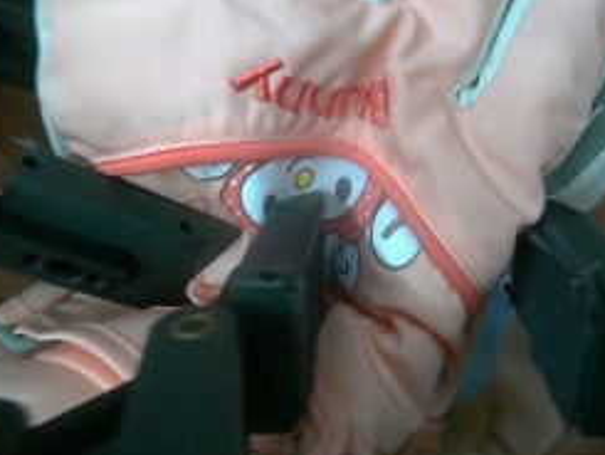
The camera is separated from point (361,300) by 9.1 cm.
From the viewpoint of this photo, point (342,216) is 9.3 cm away.
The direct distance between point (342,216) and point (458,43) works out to 3.4 cm.
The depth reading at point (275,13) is 8.5 cm.
